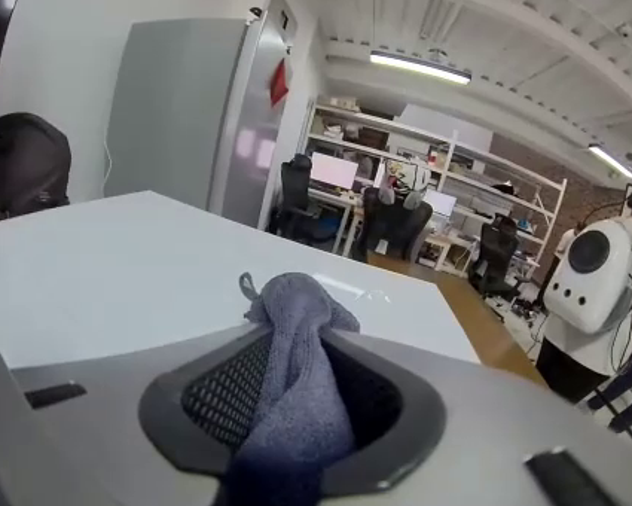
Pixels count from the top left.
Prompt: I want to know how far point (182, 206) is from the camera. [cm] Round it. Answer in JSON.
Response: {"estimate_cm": 30}

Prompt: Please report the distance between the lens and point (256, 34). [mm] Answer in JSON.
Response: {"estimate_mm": 418}

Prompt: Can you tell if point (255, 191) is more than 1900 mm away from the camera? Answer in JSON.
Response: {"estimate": false}

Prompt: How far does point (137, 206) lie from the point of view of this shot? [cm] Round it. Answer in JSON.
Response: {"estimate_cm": 25}

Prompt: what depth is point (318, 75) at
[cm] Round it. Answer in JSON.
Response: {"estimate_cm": 252}

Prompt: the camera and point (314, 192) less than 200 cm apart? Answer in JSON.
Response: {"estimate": false}

